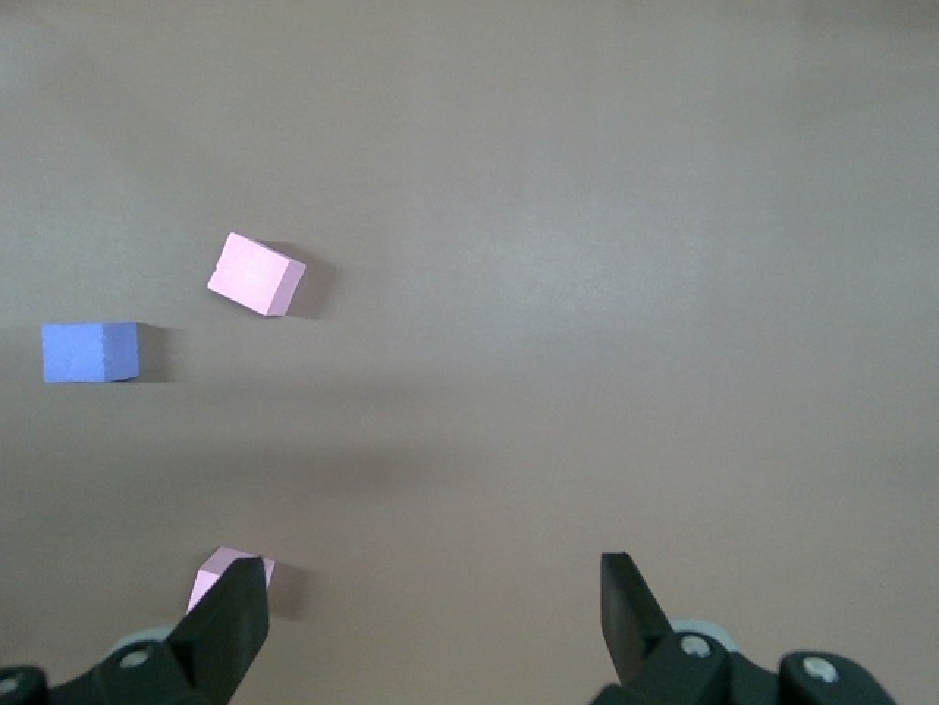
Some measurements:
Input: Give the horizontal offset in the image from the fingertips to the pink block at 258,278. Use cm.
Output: left 19.0 centimeters
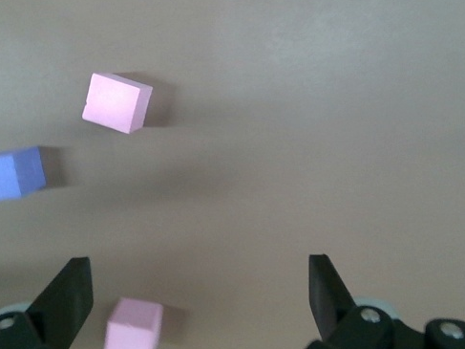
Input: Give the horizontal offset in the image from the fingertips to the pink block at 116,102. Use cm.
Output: left 12.2 centimeters
